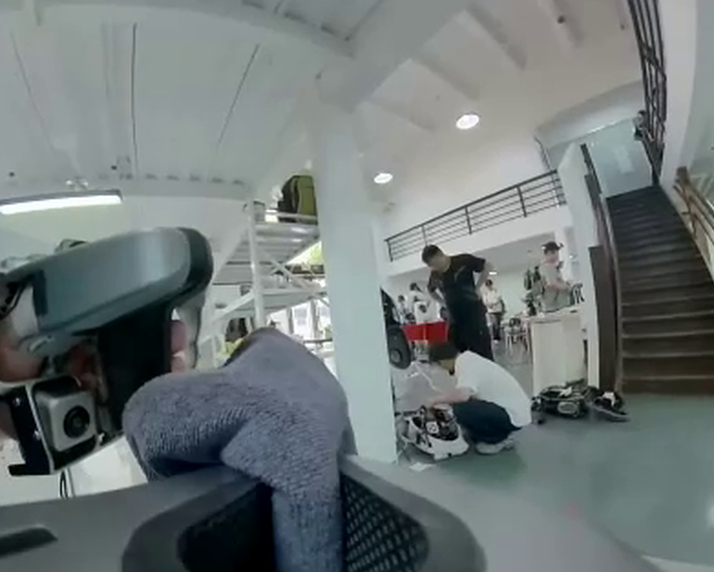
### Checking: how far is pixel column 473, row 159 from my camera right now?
7.00m

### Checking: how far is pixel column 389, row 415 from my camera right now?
1.62m

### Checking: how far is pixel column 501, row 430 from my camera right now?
1.47m

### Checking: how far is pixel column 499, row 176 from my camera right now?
6.54m

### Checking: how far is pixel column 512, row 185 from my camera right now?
6.29m

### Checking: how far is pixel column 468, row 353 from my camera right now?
1.73m

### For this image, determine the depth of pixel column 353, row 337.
1.60m

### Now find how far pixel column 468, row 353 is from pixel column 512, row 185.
6.19m

